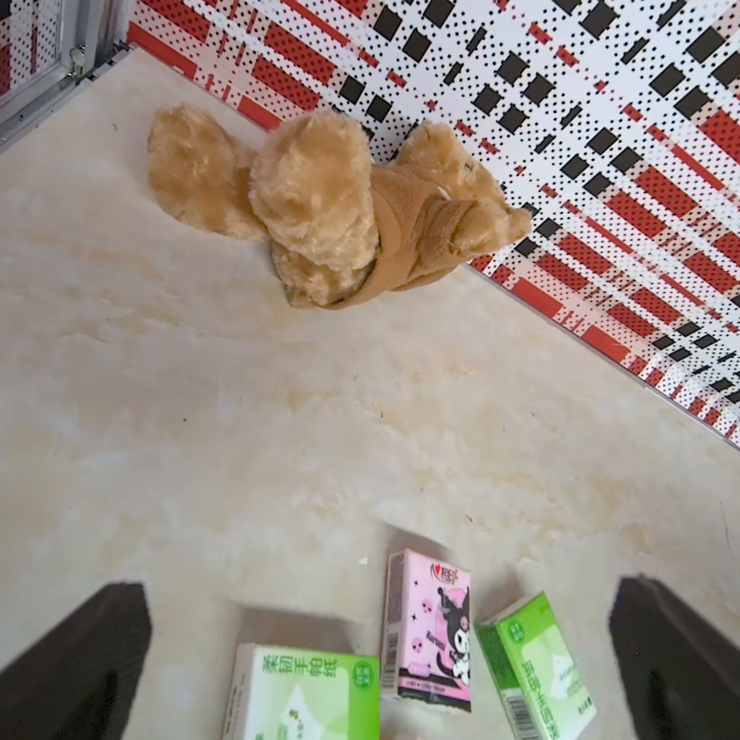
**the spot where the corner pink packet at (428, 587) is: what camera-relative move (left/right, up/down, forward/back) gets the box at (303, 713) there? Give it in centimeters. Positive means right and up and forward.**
6.8, 2.5, 6.7

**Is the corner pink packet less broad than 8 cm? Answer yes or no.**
yes

